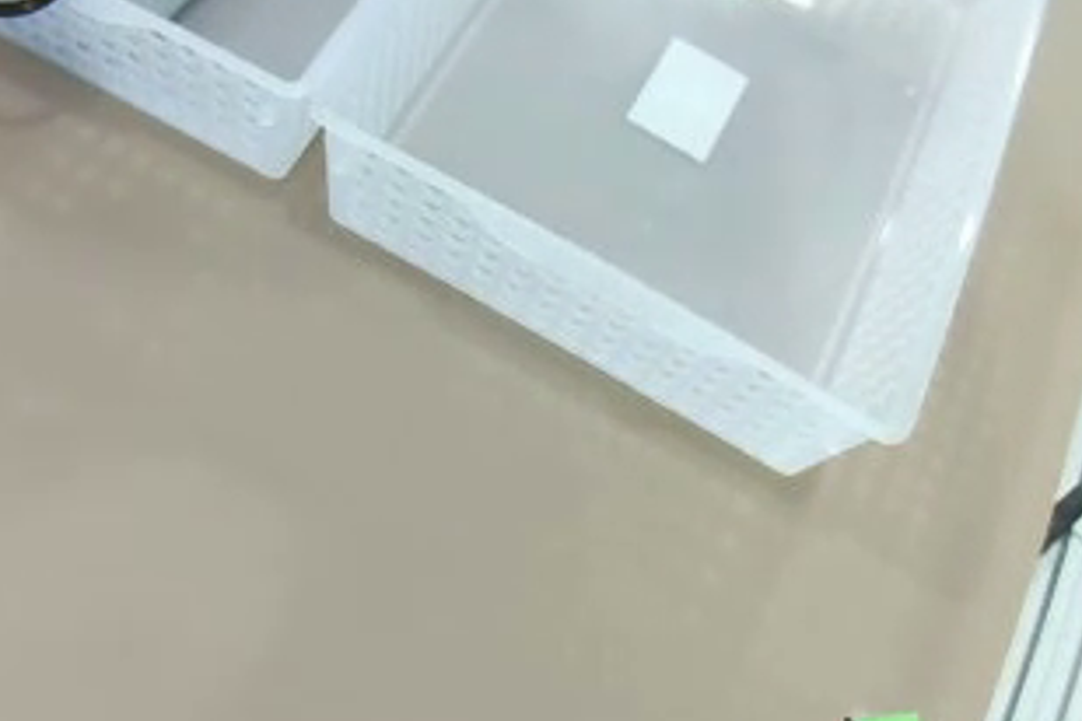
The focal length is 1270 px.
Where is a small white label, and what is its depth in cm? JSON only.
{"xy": [688, 103], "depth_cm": 48.8}
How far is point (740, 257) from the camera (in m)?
0.467
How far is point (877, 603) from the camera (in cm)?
42.8
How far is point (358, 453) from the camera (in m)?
0.426
